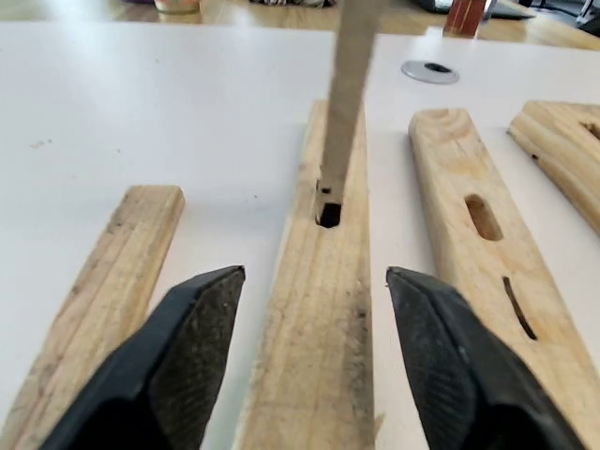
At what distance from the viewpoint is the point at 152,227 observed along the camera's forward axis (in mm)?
128

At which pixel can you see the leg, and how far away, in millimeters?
[318,310], 98 millimeters

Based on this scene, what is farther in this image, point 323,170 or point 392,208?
point 392,208

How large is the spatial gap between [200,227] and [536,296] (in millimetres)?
149

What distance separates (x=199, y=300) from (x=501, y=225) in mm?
133

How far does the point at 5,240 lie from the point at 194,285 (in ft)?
0.405

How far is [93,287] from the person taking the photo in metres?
0.106

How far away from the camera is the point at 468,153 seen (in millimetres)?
168

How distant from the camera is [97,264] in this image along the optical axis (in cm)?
11.2

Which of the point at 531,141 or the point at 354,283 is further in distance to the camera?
the point at 531,141

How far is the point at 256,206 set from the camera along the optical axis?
0.155 meters

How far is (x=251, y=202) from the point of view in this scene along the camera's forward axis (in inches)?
6.19

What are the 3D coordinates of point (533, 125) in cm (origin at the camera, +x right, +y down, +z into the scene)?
(16.1, -8.8, 20.3)

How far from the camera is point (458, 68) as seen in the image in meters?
0.315

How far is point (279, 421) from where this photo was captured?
78 mm

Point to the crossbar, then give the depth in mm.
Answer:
[352,84], 80 mm

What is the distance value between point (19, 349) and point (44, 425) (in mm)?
40

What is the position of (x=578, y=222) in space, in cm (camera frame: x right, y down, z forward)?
(16.0, -1.5, 16.7)

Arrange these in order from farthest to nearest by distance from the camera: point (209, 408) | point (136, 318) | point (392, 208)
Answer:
point (392, 208), point (136, 318), point (209, 408)
